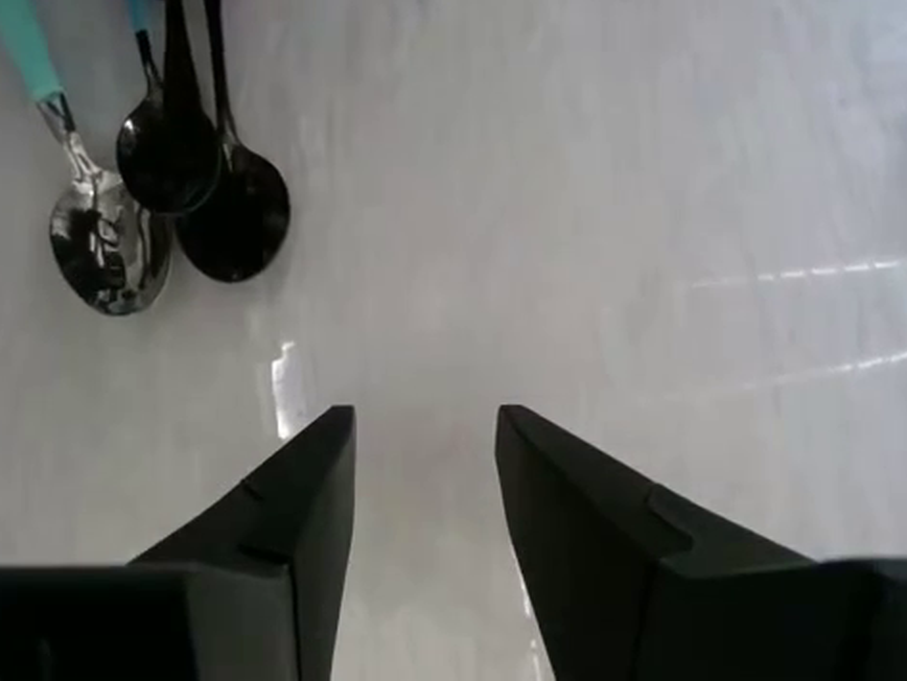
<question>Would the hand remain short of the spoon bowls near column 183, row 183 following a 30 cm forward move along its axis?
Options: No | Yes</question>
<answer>No</answer>
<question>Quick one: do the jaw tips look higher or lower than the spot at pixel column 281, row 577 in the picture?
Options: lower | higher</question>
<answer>higher</answer>
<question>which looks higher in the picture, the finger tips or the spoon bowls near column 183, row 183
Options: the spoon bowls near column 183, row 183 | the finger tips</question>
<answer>the spoon bowls near column 183, row 183</answer>
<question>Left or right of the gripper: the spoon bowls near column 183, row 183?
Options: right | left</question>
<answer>left</answer>
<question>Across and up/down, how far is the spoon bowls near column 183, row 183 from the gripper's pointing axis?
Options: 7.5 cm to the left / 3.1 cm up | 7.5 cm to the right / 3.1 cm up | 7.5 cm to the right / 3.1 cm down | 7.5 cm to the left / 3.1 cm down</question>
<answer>7.5 cm to the left / 3.1 cm up</answer>
